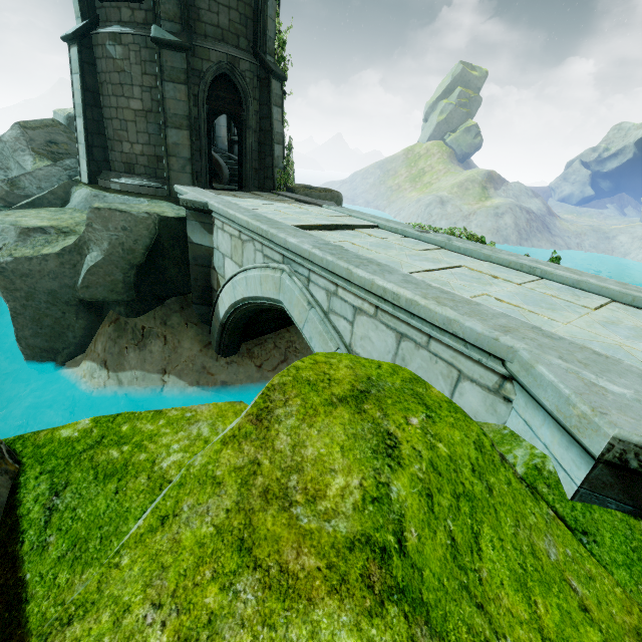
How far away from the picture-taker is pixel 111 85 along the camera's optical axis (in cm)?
1013

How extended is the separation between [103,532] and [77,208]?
1245 cm

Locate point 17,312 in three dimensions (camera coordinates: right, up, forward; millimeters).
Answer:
(-8619, 242, 9117)

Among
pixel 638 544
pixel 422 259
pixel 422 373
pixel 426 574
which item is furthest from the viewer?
pixel 422 259

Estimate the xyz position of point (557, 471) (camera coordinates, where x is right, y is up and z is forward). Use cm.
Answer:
(173, -111, 235)

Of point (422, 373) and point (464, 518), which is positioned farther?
point (422, 373)

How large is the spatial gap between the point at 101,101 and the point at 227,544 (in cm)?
1409

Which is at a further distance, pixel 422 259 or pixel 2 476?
pixel 422 259

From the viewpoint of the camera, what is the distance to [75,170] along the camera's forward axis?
12273 millimetres

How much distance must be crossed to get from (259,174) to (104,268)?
21.9 ft

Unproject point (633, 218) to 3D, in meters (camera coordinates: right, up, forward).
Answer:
(53.27, 17.53, 54.72)

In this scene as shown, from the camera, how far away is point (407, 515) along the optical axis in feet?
4.96

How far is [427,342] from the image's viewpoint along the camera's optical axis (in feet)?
11.6

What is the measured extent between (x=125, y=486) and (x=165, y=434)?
444 millimetres

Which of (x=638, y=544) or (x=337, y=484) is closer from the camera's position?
(x=337, y=484)

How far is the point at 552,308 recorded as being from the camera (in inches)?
166

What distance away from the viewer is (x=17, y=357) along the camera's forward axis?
11.1m

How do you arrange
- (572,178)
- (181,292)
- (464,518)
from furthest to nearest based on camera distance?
1. (572,178)
2. (181,292)
3. (464,518)

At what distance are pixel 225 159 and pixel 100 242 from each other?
9321mm

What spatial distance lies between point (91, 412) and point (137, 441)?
7963 millimetres

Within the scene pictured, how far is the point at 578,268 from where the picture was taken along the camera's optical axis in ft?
119

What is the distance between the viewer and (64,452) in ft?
7.53

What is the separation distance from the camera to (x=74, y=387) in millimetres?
9078
